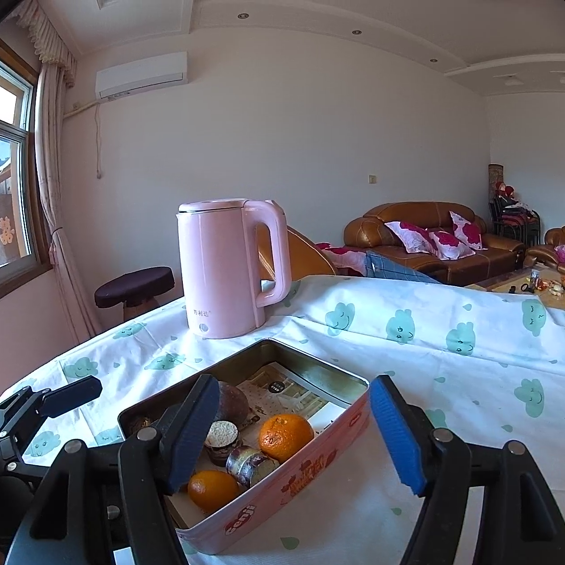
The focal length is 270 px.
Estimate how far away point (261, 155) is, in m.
2.07
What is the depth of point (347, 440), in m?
0.21
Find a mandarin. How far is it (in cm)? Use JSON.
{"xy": [286, 437], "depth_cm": 19.5}
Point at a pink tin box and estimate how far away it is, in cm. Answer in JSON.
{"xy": [312, 464], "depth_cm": 18.2}
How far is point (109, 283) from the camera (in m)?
1.70
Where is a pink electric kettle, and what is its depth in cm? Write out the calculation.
Pixel: (237, 268)
Edge pixels: (229, 199), (242, 335)
Apparent span = sqrt((242 - 229)^2 + (335 - 199)^2) = 137 px
Physical span: about 21.2 cm
Depth = focal length * physical span / apparent span = 270 * 21.2 / 137 = 41.8 cm
